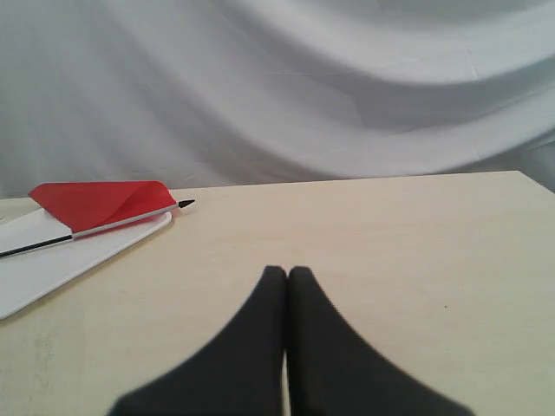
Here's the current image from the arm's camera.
What does the flag measure lengthwise? Measure in m.
Answer: 0.181m.
